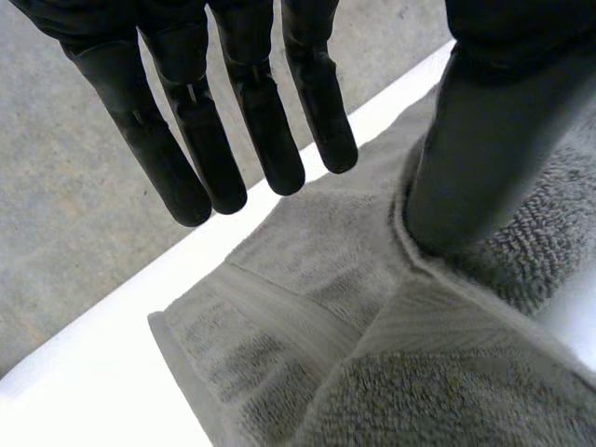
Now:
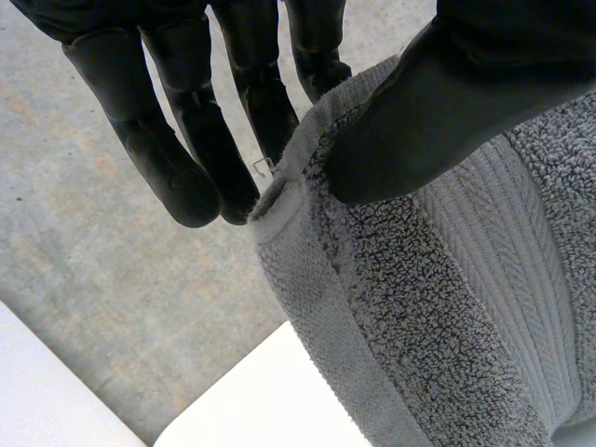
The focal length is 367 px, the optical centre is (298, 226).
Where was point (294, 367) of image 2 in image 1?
[165, 293]
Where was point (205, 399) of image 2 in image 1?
[67, 332]
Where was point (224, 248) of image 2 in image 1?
[94, 155]
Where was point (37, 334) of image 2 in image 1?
out of view
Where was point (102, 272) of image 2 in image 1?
out of view
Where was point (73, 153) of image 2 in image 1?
out of view
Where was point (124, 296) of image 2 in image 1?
out of view
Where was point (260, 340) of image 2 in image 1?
[140, 267]
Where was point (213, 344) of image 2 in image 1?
[80, 269]
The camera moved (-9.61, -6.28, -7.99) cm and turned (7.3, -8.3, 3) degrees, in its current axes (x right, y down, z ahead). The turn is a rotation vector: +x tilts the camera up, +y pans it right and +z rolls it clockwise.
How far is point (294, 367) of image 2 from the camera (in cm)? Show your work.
In image 1: (165, 293)
Lens distortion: small
With the camera's turn undone = (165, 293) rotated by (-7.3, 8.3, -3) degrees = (224, 345)
Shift in x = 224 − 294 = -70 px
Pixels from centre = 224 − 298 = -74 px
Depth = (focal length × move right − pixels from centre × move ahead) ÷ shift = (367 × (-9.61) − (-74) × (-7.99)) ÷ (-70) = (-3526.87 − 591.26) ÷ (-70) = -4118.13 ÷ (-70) = 58.8 cm
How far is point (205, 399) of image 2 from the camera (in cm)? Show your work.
In image 1: (67, 332)
Lens distortion: small
With the camera's turn undone = (67, 332) rotated by (-7.3, 8.3, -3) degrees = (134, 385)
Shift in x = 134 − 205 = -71 px
Pixels from centre = 134 − 298 = -164 px
Depth = (focal length × move right − pixels from centre × move ahead) ÷ shift = (367 × (-9.61) − (-164) × (-7.99)) ÷ (-71) = (-3526.87 − 1310.36) ÷ (-71) = -4837.23 ÷ (-71) = 68.1 cm
